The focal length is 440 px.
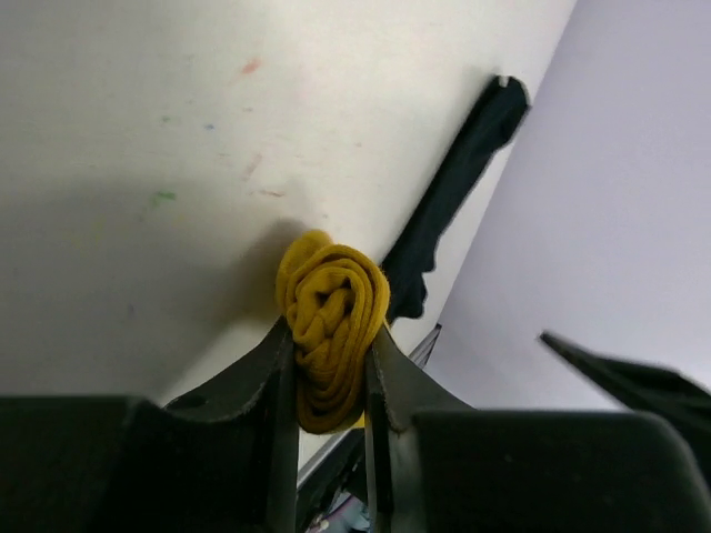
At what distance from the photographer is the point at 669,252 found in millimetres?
523

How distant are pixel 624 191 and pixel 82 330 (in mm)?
598

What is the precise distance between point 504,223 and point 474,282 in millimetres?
96

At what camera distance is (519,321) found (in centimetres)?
61.9

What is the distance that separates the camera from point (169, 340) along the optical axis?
12.5cm

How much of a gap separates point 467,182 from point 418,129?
119mm

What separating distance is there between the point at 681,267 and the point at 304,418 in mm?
575

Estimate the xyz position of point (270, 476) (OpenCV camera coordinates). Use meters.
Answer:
(-0.017, 0.043, 0.088)

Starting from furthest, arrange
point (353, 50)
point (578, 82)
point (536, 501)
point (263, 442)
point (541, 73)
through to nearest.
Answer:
point (578, 82) > point (541, 73) > point (353, 50) > point (263, 442) > point (536, 501)

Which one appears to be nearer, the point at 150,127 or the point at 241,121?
the point at 150,127

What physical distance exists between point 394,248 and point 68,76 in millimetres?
218

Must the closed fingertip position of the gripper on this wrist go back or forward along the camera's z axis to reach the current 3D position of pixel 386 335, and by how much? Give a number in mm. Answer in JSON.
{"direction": "back", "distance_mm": 31}

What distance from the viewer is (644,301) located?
0.543 m

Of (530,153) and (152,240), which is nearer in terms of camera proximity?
(152,240)

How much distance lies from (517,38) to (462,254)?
288 millimetres

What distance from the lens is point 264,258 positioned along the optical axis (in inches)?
5.94

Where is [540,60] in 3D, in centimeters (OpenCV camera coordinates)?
(19.6, -21.9, 45.2)

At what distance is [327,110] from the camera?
0.144 m

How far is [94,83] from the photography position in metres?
0.076

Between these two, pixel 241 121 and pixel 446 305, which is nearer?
pixel 241 121

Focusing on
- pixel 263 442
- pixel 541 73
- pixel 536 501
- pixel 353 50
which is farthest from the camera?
pixel 541 73

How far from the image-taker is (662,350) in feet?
1.785

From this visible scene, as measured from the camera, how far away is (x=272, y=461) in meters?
0.090

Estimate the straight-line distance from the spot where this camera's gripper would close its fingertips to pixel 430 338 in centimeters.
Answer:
51.4

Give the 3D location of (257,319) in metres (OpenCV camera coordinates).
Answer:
(-0.036, 0.019, 0.164)

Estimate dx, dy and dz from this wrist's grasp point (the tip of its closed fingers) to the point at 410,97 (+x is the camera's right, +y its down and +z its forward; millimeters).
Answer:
(32, -97, 50)

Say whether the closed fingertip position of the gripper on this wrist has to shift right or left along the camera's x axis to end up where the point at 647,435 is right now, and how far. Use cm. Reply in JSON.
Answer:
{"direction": "right", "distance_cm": 2.8}
